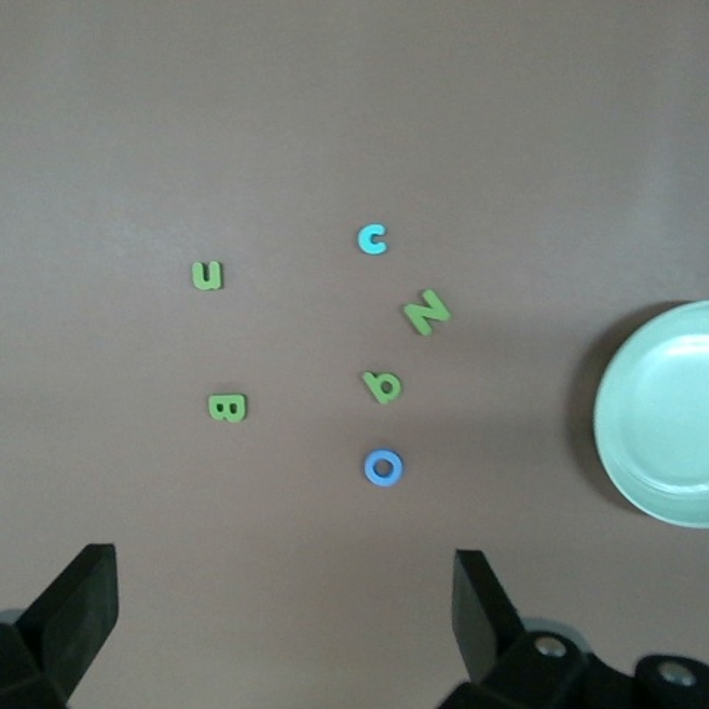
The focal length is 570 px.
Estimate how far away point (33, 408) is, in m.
0.516
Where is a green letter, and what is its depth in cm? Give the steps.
Location: (417, 313)
Edges: (412, 323), (441, 301)
Apparent size = √((441 − 412)² + (323 − 301)²) = 36 px
Actual size ≈ 3.2 cm
Depth = focal length × actual size ÷ apparent size = 570 × 3.2 ÷ 36 = 50.7 cm
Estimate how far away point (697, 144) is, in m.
0.480
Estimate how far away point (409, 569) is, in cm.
53.1
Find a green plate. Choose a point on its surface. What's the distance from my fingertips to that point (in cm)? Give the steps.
Where the fingertips would meet: pixel (286, 577), depth ≈ 16.4 cm
Green plate: pixel (693, 398), depth ≈ 50.2 cm
Ahead = object depth − fingertip depth = 50.2 − 16.4 = 33.8 cm
Right of the fingertips ≈ 33.9 cm
Down from the fingertips ≈ -2.9 cm
Distance = √(ahead² + right² + down²) = √(33.8² + 33.9² + (-2.9)²) = 48.0 cm
